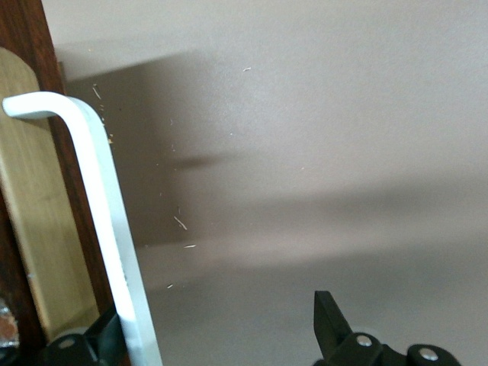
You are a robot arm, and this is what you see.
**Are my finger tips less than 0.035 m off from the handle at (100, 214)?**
no

